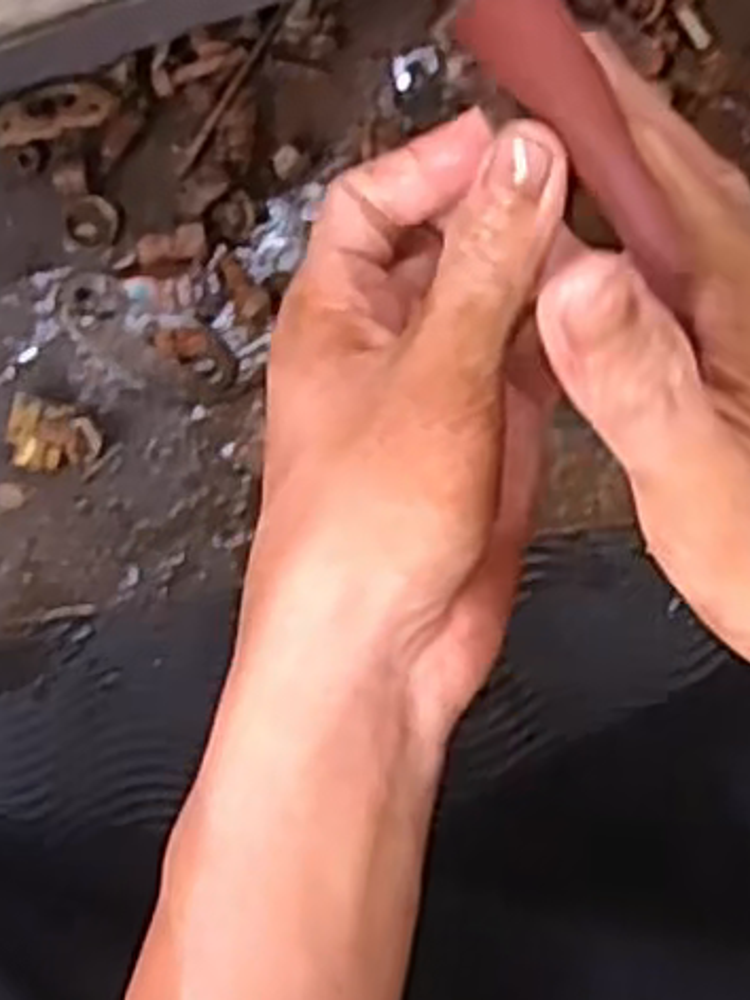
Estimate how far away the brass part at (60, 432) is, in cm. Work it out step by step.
Edges: (4, 435), (104, 435)
True size ≈ 3.6 cm
Apparent size = 104 - 4 = 100 px
Focal length ≈ 1430 px
Depth = focal length × true size / apparent size = 1430 × 3.6 / 100 = 51.5 cm
